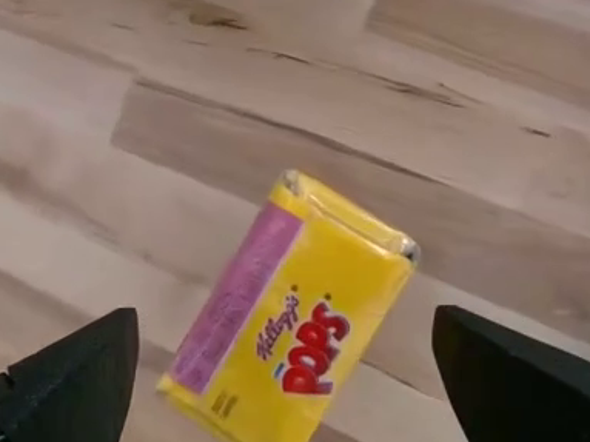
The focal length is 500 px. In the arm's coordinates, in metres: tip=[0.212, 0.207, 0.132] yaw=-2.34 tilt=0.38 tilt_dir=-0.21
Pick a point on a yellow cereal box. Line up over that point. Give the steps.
Yellow cereal box: at (318, 271)
Where the gripper would land: (300, 311)
Error right in the picture ≈ 0.004 m
Error up in the picture ≈ 0.011 m
Picture right, in the arm's axes = (cos(yaw), sin(yaw)) = (cos(-2.34), sin(-2.34)) = (-0.696, -0.718)
Picture up, in the arm's axes = (-sin(yaw), cos(yaw)) = (0.718, -0.696)
Move = error right · picture right + error up · picture up = 0.004 · (-0.696, -0.718) + 0.011 · (0.718, -0.696) = (0.005, -0.011) m
Target = tip + move = (0.212, 0.207) + (0.005, -0.011) = (0.217, 0.196) m
Length of the move = √(0.005² + (-0.011)²) = 0.012 m
Lined up before moving (within 0.02 m)? 0.012 < 0.02, so yes
